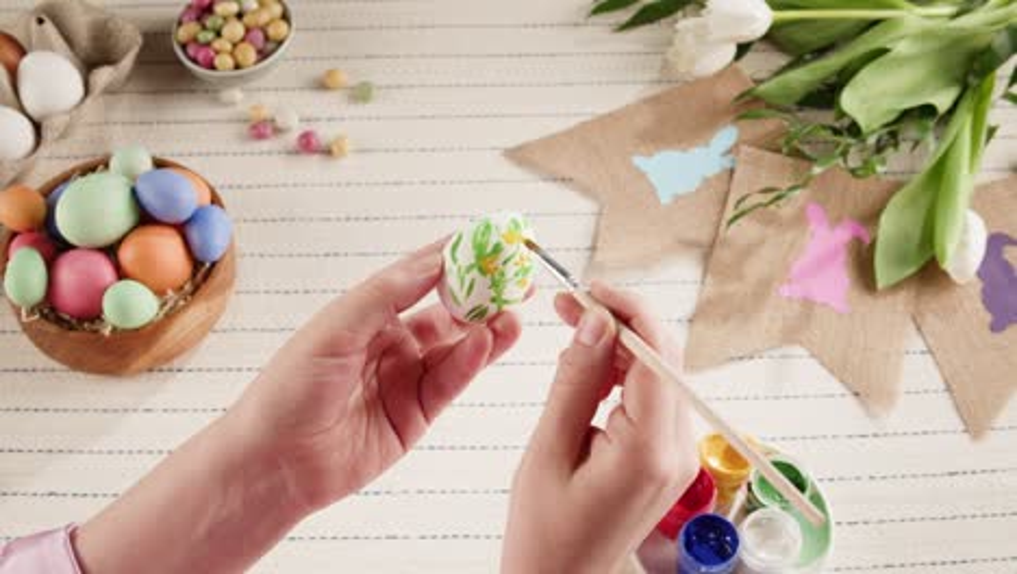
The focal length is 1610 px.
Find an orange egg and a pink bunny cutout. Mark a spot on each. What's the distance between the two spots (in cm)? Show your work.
Orange egg: pixel (155, 257), depth ≈ 94.0 cm
Pink bunny cutout: pixel (824, 261), depth ≈ 103.0 cm
Difference across the image ≈ 40.8 cm
Depth difference = 103.0 - 94.0 = 9.0 cm
Distance = √(difference across the image² + depth difference²) = √(40.8² + 9.0²) = 41.8 cm
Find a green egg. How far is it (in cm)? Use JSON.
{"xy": [96, 209], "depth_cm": 93.8}
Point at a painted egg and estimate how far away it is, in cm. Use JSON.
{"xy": [487, 268], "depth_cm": 78.4}
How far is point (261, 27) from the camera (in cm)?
111.1
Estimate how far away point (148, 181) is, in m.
0.95
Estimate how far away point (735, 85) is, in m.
1.12
